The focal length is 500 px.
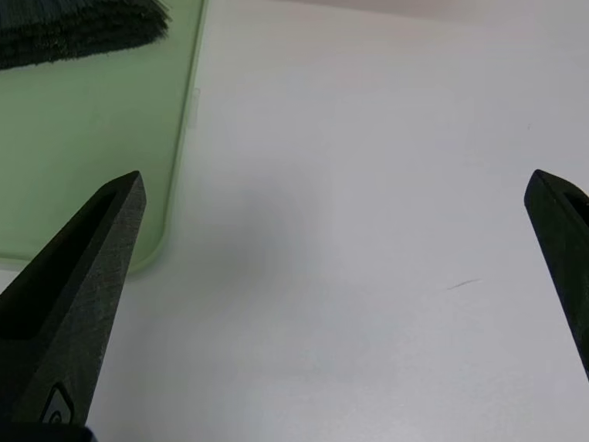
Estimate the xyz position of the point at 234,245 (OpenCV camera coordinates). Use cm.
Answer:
(-4.0, 1.6, 33.2)

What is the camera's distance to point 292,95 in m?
0.364

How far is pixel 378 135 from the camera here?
1.184ft

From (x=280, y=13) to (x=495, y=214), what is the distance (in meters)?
0.219

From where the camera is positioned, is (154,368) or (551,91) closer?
(154,368)

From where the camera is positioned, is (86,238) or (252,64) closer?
(86,238)

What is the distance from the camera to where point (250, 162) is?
0.348 m

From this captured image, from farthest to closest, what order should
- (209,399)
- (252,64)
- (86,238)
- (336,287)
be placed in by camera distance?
(252,64)
(336,287)
(209,399)
(86,238)

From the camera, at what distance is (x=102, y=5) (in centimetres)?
31.2

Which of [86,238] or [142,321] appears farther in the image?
[142,321]

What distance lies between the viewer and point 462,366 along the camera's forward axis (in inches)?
12.77

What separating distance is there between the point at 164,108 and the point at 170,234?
3.58 inches

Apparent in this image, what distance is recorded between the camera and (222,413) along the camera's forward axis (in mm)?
306

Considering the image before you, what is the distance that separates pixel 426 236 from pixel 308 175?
0.091 metres

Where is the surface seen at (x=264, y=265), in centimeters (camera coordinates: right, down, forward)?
(-2.0, 2.9, 33.1)

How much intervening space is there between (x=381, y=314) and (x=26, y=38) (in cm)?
29.6

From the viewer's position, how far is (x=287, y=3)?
383mm

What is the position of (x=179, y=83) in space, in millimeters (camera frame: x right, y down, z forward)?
(-83, -99, 357)

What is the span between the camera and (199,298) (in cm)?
32.2

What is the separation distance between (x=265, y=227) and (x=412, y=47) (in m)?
0.182

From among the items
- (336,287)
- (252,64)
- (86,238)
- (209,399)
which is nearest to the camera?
(86,238)

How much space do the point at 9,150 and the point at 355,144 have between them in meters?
0.237

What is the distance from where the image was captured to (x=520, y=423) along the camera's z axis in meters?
0.318
